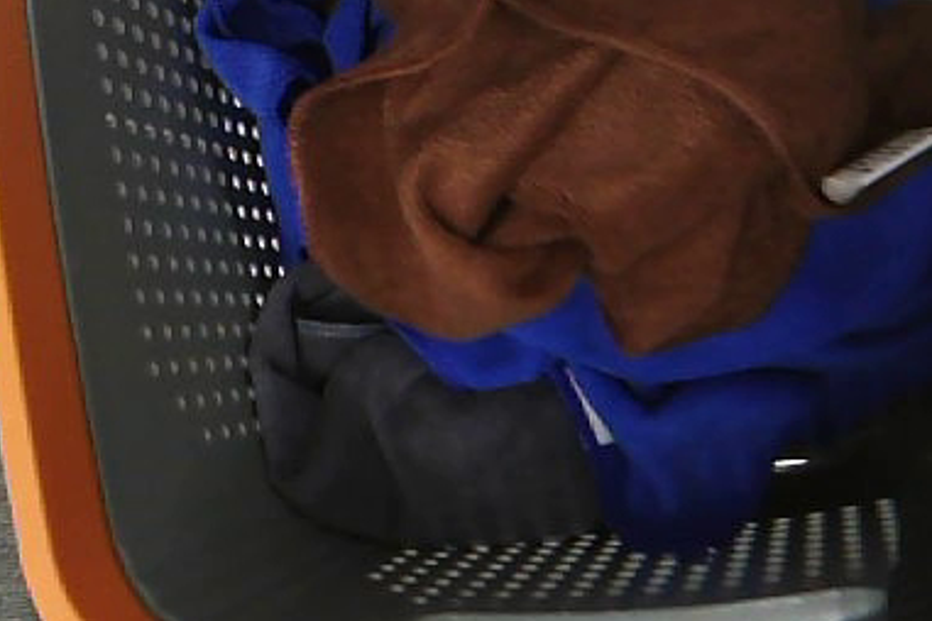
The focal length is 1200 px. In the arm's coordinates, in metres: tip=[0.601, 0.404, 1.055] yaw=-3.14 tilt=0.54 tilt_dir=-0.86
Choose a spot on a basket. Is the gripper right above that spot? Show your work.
Basket: at (123, 311)
Going straight down, the gripper lands at: (721, 379)
Offset right in the image ~ -0.156 m
Offset up in the image ~ 0.016 m
Image right, in the arm's axes = (cos(yaw), sin(yaw)) = (cos(-3.14), sin(-3.14)) = (-1.000, -0.002)
Image up, in the arm's axes = (-sin(yaw), cos(yaw)) = (0.002, -1.000)
Move = offset right * image right + offset up * image up = -0.156 * (-1.000, -0.002) + 0.016 * (0.002, -1.000) = (0.156, -0.016) m
Goal = tip + move = (0.601, 0.404) + (0.156, -0.016) = (0.757, 0.388) m
Length of the move = sqrt(0.156**2 + (-0.016)**2) = 0.157 m
Lined up (within 0.02 m)? 0.157 >= 0.02, so no
